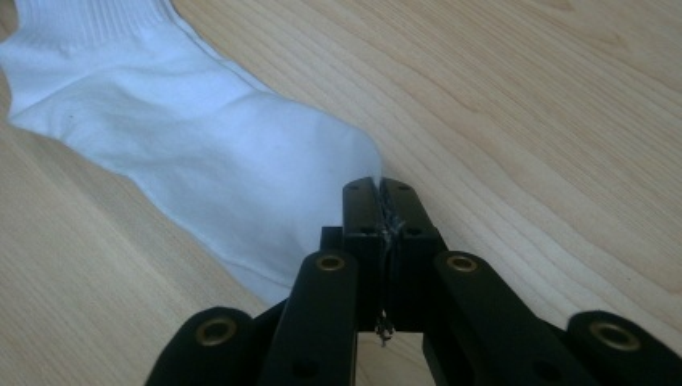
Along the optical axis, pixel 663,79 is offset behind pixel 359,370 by forty-five millimetres.
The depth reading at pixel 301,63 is one hundred ninety-one millimetres.
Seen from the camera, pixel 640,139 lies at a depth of one hundred eighty-eight millimetres.
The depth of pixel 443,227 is one hundred seventy-one millimetres.
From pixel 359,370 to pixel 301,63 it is one hundred fifty-six millimetres.
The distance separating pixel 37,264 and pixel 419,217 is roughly one hundred seventy-six millimetres.
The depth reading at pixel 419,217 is eighty-six millimetres.
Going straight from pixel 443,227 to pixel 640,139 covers one hundred twenty-three millimetres.
